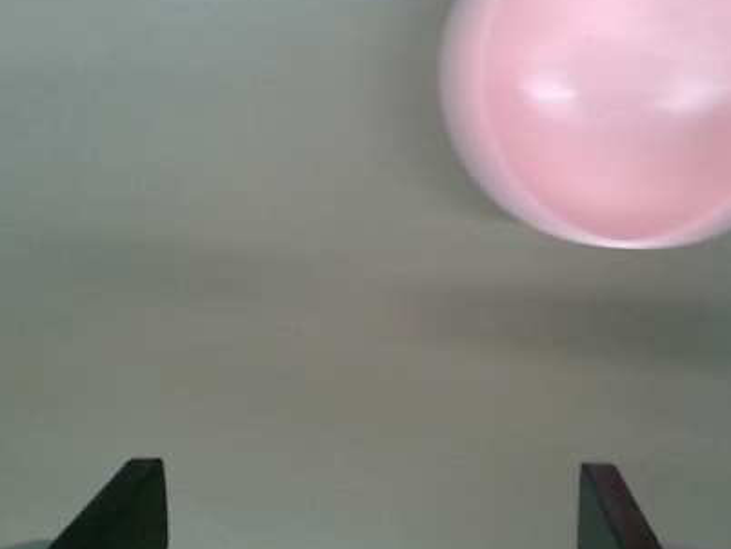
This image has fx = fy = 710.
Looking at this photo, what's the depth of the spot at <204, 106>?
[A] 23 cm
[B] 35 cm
[B]
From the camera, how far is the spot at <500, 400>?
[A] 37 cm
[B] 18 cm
[A]
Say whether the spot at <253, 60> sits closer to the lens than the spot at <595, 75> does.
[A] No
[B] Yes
[A]
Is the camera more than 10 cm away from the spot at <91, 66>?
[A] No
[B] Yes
[B]
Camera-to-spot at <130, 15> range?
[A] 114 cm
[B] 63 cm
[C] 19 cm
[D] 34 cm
[D]
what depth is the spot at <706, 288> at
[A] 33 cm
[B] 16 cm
[A]
